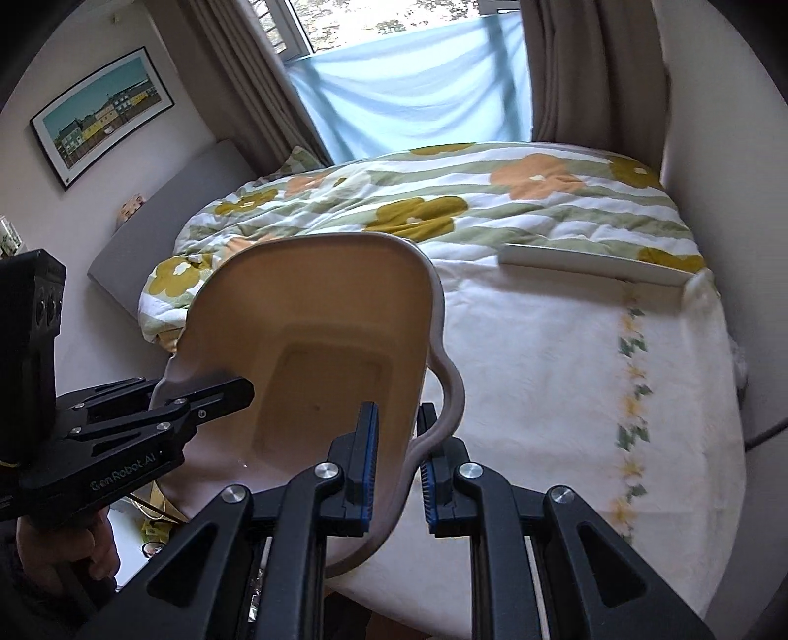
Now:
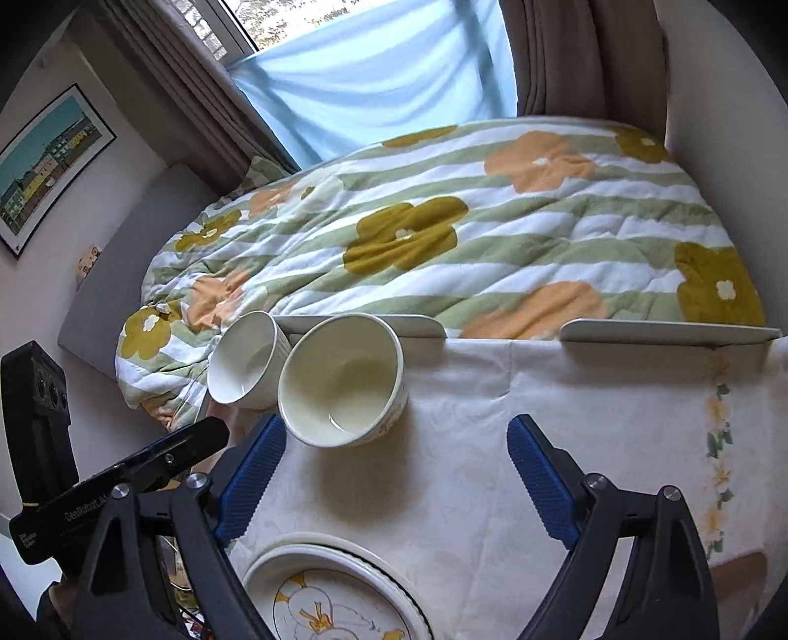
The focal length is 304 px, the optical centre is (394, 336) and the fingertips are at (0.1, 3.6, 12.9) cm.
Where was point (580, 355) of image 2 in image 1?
[513, 274]
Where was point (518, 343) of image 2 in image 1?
[468, 263]
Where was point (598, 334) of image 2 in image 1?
[531, 260]
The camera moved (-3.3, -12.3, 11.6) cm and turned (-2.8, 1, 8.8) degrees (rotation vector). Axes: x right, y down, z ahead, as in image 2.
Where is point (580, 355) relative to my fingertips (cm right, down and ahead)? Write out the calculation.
In image 1: (513, 274)
Lens distortion: too large to triangulate
Depth by eye ≈ 20.5 cm
Right of the camera ≈ 14.5 cm
Down from the camera ≈ 1.5 cm
From the fingertips = (right, down, depth) - fingertips = (14.5, 1.5, 20.5) - (0.1, 3.6, 12.9) = (14.4, -2.1, 7.6) cm
If I closed now, would that point be between the fingertips? no
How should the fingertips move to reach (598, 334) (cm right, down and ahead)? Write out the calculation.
In image 1: (531, 260)
Lens distortion: too large to triangulate
Depth by eye ≈ 19.6 cm
Right of the camera ≈ 15.7 cm
Down from the camera ≈ -0.2 cm
From the fingertips = (right, down, depth) - fingertips = (15.7, -0.2, 19.6) - (0.1, 3.6, 12.9) = (15.6, -3.8, 6.7) cm
If I closed now, would that point be between the fingertips? no
